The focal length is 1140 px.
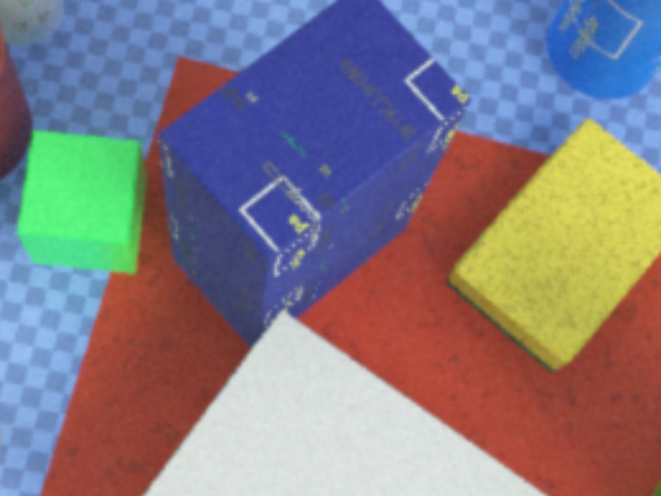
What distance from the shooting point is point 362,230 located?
1.666ft

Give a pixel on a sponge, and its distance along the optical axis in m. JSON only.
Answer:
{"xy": [570, 245], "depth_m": 0.578}

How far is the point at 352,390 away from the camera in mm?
501

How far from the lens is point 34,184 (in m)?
0.533

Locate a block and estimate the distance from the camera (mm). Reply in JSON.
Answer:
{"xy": [82, 202], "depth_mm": 533}

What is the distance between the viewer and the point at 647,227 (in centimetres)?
58.5

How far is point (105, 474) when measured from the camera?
1.794 ft

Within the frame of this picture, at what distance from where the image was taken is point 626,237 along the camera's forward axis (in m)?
0.582

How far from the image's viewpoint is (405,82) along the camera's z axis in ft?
1.462
